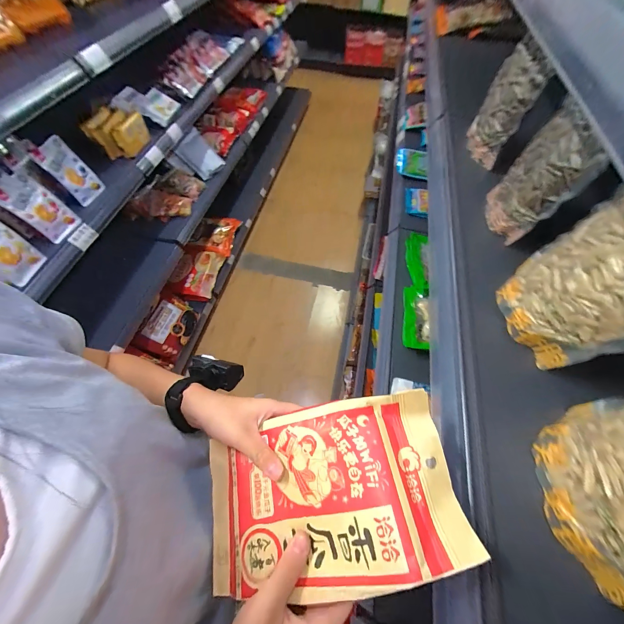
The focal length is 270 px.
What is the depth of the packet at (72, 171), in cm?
75.4
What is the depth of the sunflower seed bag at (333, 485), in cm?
23.4
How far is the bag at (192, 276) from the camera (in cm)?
149.8
